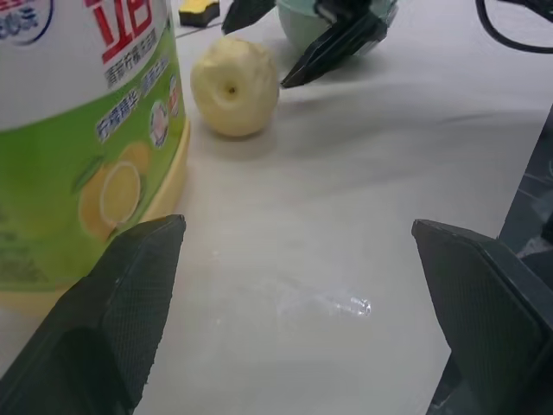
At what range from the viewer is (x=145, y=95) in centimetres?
14.4

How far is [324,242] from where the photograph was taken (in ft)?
0.694

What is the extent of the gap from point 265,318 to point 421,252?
0.102 m

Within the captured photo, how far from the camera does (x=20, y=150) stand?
9.1cm

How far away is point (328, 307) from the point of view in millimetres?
182

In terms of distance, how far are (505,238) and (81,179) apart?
24.3 cm

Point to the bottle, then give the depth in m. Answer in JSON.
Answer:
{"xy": [78, 130], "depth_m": 0.107}

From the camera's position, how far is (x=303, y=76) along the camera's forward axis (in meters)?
0.260

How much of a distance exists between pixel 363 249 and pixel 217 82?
15.4cm

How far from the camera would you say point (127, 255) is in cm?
6.9

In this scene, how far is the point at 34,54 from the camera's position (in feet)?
0.285

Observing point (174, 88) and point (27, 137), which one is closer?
point (27, 137)

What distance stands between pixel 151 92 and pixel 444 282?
13.6 centimetres

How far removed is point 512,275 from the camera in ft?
0.211

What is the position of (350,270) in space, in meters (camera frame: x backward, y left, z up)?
(-0.198, -0.043, -0.036)

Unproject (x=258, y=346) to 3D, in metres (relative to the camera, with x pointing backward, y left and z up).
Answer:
(-0.167, 0.009, -0.068)

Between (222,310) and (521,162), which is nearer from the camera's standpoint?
(222,310)

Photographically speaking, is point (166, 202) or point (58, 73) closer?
point (58, 73)
